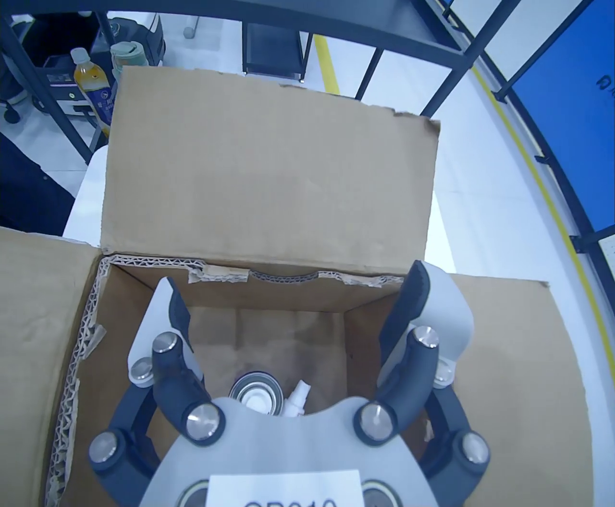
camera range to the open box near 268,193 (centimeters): 16
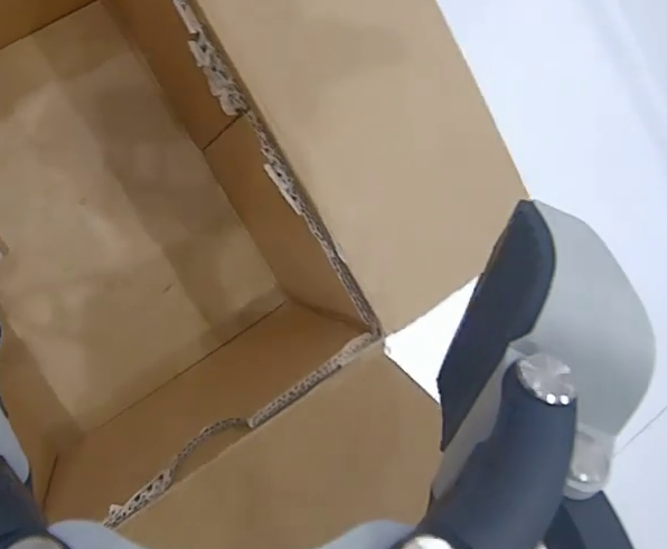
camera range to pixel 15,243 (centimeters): 38
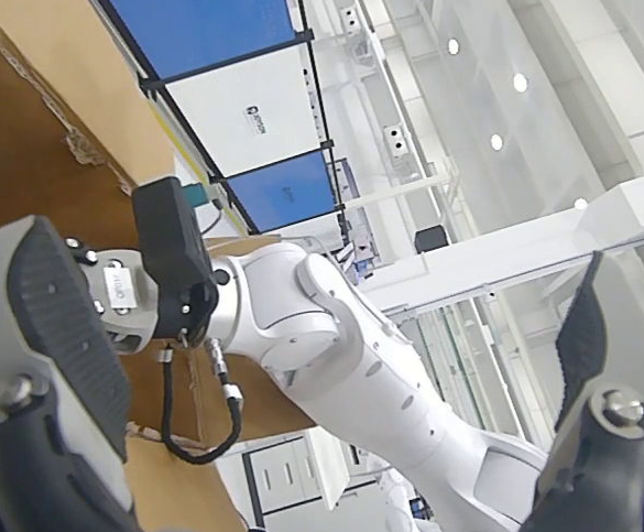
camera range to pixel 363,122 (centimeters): 650
